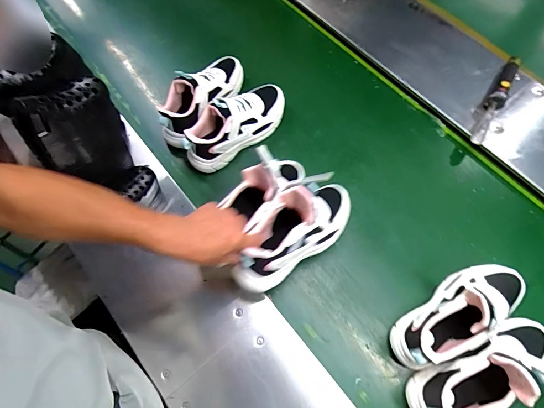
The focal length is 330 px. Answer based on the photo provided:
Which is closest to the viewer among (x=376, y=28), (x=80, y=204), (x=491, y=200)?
(x=80, y=204)

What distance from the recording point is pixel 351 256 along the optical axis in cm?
67.5

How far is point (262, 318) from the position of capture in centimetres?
59.5

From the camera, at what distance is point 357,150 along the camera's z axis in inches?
29.53

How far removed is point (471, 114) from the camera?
723 mm

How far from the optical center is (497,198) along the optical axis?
0.697 metres

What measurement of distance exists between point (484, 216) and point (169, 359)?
2.257 ft

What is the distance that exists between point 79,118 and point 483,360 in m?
0.722

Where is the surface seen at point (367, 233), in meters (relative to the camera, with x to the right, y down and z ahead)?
(0.203, 0.061, 0.699)

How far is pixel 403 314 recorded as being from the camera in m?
0.615

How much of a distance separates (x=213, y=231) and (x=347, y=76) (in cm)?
57.8

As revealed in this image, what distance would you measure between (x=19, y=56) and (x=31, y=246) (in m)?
0.947

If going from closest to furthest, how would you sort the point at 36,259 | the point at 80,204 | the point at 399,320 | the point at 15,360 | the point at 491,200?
the point at 15,360 → the point at 80,204 → the point at 399,320 → the point at 491,200 → the point at 36,259

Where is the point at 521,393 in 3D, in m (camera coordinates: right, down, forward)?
(0.356, 0.270, 0.471)

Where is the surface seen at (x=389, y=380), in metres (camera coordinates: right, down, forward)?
(0.205, 0.308, 0.577)

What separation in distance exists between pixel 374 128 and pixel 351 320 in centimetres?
43.1

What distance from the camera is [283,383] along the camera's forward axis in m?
0.555

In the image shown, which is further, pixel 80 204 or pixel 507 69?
pixel 507 69

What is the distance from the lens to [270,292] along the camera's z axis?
63.5 cm

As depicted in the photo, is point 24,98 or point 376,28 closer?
point 24,98

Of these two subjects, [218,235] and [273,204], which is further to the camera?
[273,204]

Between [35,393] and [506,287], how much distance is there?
2.244 ft

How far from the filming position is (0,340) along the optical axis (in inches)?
10.56
